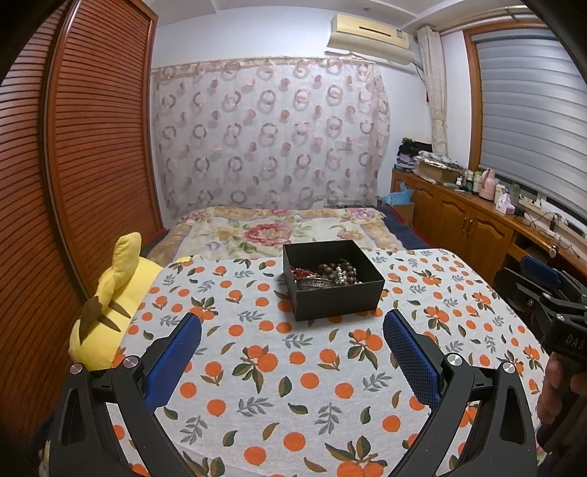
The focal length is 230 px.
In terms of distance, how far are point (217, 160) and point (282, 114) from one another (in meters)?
0.737

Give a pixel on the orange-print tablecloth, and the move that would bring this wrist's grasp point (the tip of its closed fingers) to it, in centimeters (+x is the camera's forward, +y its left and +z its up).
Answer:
[279,370], offset (10.4, 1.6, -10.4)

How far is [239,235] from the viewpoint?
1195 mm

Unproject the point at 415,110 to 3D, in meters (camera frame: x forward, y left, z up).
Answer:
(1.820, -1.309, 1.489)

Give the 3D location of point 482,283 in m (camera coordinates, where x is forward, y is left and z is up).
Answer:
(0.359, -0.411, -0.072)

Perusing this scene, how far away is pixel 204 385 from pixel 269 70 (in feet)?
7.377

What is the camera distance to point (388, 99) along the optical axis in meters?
1.780

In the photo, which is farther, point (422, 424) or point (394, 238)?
point (394, 238)

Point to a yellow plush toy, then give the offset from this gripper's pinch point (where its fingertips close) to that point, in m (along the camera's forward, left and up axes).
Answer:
(109,293), offset (0.250, 0.417, -0.065)

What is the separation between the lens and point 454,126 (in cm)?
150.9

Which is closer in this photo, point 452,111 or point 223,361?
point 223,361

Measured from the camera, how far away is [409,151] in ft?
6.151

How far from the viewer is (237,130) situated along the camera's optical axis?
5.950 ft

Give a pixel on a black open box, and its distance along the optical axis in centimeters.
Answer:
[339,299], 29.4 centimeters

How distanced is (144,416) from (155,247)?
111.2 cm

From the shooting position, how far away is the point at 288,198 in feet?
7.153

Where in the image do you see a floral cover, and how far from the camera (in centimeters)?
[279, 230], 124.7 centimeters

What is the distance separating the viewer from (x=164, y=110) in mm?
1583

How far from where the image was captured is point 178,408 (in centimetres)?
17.5

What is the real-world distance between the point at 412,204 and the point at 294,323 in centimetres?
193.1
